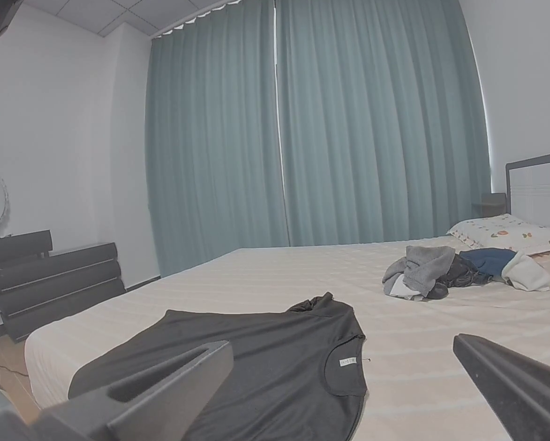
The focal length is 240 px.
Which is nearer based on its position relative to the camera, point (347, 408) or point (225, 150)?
point (347, 408)

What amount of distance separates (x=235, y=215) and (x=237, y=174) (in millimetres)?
364

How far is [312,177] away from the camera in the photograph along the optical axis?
6.432 feet

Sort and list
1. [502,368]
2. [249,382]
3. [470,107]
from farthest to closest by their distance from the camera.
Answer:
[470,107]
[249,382]
[502,368]

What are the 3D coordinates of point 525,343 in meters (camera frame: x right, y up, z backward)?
(0.466, -0.247, -0.276)

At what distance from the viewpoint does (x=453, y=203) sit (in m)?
1.543

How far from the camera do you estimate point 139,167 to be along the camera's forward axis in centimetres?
259.9

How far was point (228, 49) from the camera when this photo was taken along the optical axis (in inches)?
84.81

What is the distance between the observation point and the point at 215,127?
2.271 meters

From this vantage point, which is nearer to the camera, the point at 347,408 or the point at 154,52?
the point at 347,408

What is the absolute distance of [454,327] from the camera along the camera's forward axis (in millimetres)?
421

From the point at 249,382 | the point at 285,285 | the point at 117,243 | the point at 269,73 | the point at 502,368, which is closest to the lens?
the point at 502,368

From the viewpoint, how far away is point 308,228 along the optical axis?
2019 mm

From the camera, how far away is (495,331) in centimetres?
34.7

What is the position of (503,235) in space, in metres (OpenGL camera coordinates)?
(0.949, -0.066, -0.735)

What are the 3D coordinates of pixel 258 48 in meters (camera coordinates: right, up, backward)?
(-0.230, 1.590, -2.027)

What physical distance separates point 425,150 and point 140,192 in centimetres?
281.8

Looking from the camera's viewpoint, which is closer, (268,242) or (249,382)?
(249,382)

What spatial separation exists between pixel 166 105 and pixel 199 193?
3.545 feet

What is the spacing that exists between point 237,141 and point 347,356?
207.3 cm

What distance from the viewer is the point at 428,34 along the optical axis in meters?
1.431

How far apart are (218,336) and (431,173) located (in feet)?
5.867

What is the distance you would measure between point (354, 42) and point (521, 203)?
5.878ft
